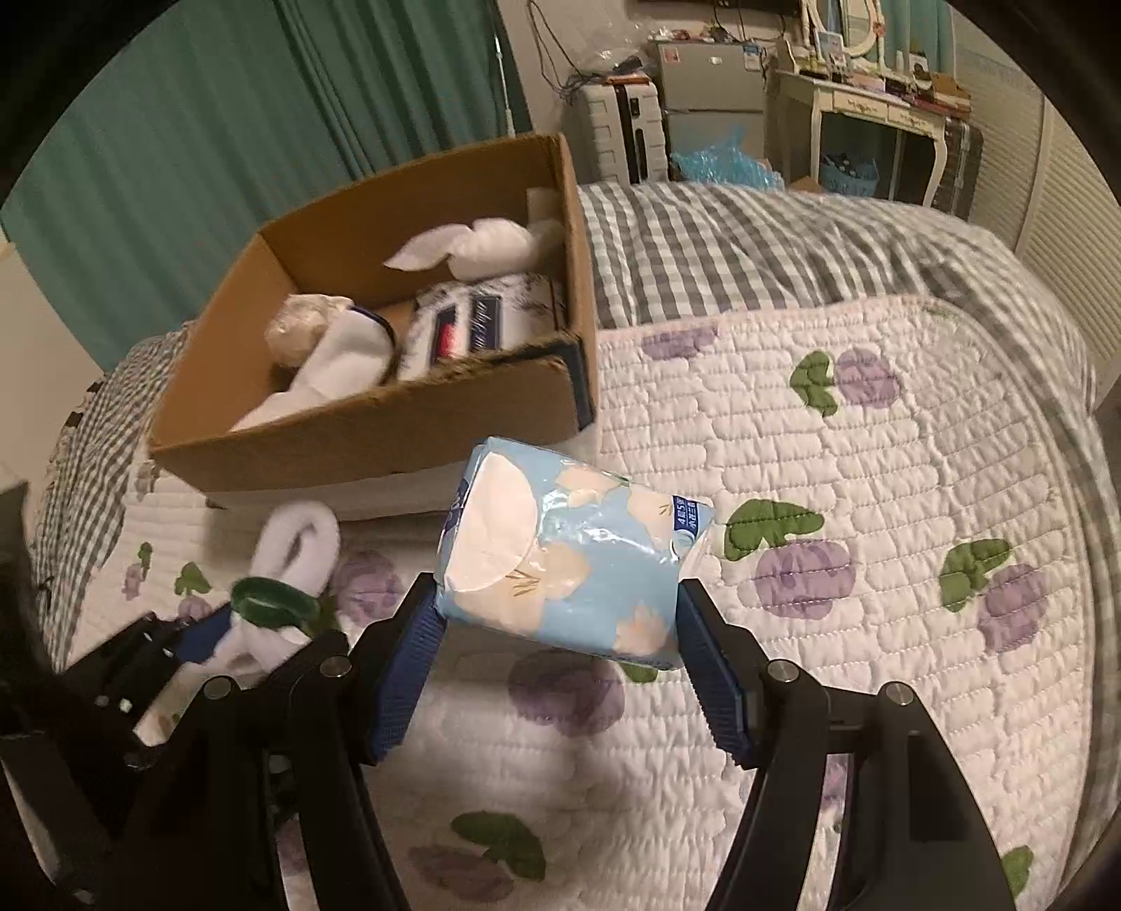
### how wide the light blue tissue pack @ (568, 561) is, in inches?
Looks like 2.4 in.

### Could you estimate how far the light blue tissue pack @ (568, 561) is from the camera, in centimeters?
10.3 cm, roughly.

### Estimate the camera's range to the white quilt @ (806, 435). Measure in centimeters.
19.6 cm or so.

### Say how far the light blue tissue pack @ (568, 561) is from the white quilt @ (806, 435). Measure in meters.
My estimate is 0.161 m.

